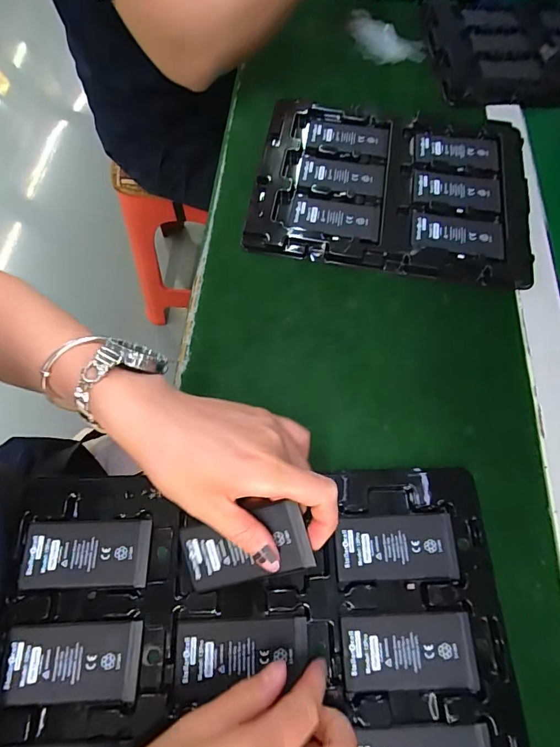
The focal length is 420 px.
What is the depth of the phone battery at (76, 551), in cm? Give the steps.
Edges: (23, 556), (149, 553)
Real span ≈ 8.7 cm
Span in pixels = √((149 - 23)² + (556 - 553)²) = 126 px
Distance = focal length · real span / span in pixels = 420 · 8.7 / 126 = 29.0 cm
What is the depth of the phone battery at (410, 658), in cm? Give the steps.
Edges: (342, 654), (475, 653)
Real span ≈ 8.6 cm
Span in pixels = √((475 - 342)² + (654 - 653)²) = 133 px
Distance = focal length · real span / span in pixels = 420 · 8.6 / 133 = 27.2 cm
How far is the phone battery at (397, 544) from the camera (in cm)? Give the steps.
Edges: (336, 552), (456, 546)
Real span ≈ 8.5 cm
Span in pixels = √((456 - 336)² + (552 - 546)²) = 120 px
Distance = focal length · real span / span in pixels = 420 · 8.5 / 120 = 29.8 cm
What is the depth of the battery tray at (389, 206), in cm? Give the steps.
Edges: (257, 173), (528, 210)
Real span ≈ 28.5 cm
Span in pixels = √((528 - 257)² + (210 - 173)²) = 274 px
Distance = focal length · real span / span in pixels = 420 · 28.5 / 274 = 43.7 cm
